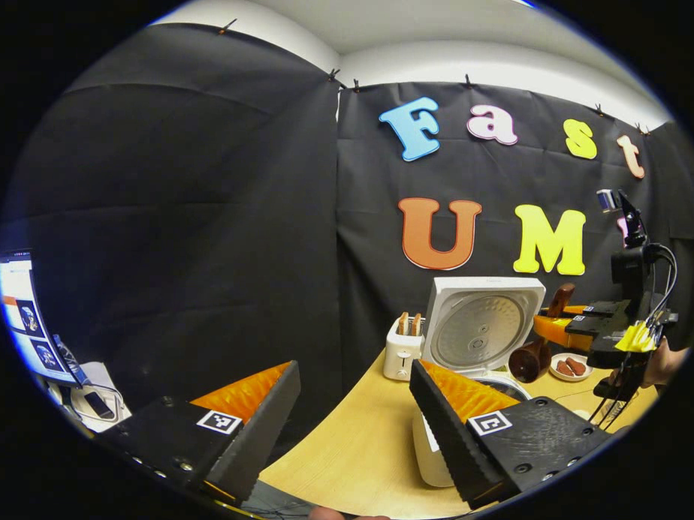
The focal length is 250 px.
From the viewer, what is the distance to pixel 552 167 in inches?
23.67

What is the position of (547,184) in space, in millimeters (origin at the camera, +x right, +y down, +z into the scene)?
(749, -328, 628)

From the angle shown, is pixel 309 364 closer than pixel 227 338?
No

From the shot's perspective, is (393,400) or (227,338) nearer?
(393,400)

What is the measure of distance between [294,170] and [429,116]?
23.54 inches

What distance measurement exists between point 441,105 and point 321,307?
1.050 m

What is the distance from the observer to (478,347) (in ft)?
1.233

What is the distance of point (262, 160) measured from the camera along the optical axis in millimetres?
641

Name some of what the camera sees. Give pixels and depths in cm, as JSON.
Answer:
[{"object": "open rice cooker", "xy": [481, 332], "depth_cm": 36.4}]

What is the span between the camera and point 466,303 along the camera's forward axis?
0.343m

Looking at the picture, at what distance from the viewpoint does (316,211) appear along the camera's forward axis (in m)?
0.827

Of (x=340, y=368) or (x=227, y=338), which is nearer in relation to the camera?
(x=227, y=338)

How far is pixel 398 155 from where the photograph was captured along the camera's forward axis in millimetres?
849

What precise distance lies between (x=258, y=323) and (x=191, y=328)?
216mm

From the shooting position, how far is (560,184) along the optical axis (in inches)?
23.53

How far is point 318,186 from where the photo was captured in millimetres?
823

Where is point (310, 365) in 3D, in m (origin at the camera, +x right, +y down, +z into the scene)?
(-0.146, 0.461, 0.836)

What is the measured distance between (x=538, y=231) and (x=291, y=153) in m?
0.939
